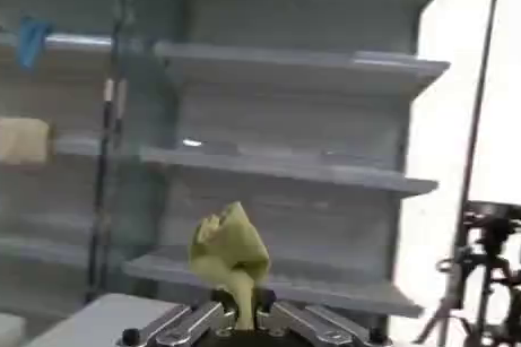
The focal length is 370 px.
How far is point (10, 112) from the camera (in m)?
1.62
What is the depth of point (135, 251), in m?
1.28
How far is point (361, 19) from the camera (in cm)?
144.1
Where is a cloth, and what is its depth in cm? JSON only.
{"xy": [19, 147], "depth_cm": 120.4}
